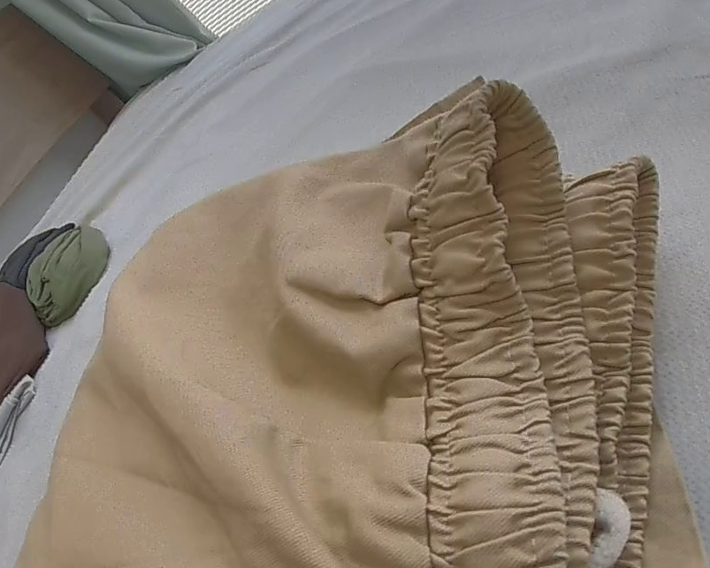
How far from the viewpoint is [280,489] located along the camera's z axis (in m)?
0.101

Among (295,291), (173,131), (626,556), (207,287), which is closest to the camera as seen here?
(626,556)

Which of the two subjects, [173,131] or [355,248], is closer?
[355,248]

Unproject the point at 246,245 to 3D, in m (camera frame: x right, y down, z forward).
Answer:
(-0.044, -0.017, 0.188)

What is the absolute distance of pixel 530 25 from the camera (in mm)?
286

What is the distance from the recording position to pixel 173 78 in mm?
1062

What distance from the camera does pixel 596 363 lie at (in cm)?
11.1

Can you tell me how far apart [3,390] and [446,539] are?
41.1 centimetres

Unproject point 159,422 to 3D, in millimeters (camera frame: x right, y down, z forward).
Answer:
(-61, 43, 132)

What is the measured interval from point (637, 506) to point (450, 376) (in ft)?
0.177

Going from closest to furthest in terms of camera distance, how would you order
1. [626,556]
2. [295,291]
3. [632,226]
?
[626,556] → [632,226] → [295,291]

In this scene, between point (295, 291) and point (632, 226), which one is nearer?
point (632, 226)

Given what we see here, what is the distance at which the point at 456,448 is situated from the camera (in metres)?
0.098

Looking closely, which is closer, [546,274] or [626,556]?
[626,556]

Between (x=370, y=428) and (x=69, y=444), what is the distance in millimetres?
136

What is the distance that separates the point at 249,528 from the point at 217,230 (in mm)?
146

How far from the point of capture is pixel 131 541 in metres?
0.112

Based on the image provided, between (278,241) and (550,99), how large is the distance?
150 mm

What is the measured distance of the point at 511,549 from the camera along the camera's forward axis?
0.078 meters

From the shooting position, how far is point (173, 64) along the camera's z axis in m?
1.136

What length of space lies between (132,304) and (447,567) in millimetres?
178

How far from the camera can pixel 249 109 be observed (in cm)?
46.9

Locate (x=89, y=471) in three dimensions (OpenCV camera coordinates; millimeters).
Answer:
(-98, 67, 141)
